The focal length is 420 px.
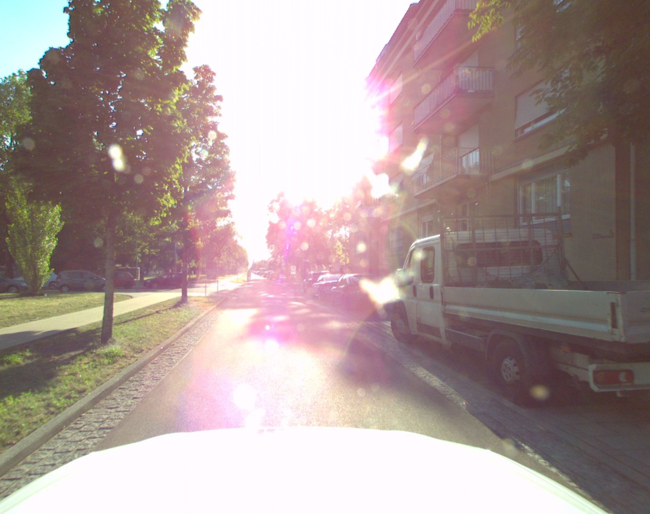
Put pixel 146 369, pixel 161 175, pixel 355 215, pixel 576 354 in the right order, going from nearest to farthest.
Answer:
pixel 576 354 → pixel 146 369 → pixel 161 175 → pixel 355 215

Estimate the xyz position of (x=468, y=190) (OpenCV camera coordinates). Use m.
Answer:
(5.51, -2.55, 17.10)

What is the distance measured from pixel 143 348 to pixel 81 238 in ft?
117

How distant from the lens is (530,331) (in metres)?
4.68

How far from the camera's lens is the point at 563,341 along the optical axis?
13.9ft

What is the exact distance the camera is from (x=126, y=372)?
5.76m

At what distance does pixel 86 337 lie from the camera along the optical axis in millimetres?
8497

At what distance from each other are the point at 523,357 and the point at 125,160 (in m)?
6.48

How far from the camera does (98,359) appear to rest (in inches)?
256

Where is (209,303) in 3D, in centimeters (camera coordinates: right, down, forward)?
(-533, 208, 1840)

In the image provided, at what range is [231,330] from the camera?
1045 centimetres

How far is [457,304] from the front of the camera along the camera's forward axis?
6388 mm

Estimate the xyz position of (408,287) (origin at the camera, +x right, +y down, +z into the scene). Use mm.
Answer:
(1631, 613, 8608)

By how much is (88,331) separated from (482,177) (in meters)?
13.5

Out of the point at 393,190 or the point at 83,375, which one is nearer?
the point at 83,375

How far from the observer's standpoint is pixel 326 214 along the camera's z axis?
56.0 metres

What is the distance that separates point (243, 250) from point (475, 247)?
215 ft

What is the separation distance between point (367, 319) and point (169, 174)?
7817 mm

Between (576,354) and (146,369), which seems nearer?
(576,354)

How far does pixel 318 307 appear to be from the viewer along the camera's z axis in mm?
17422

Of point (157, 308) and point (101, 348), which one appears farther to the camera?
point (157, 308)

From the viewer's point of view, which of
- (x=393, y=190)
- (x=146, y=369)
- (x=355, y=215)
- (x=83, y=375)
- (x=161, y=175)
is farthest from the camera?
(x=355, y=215)

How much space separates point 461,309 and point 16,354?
7.43 meters
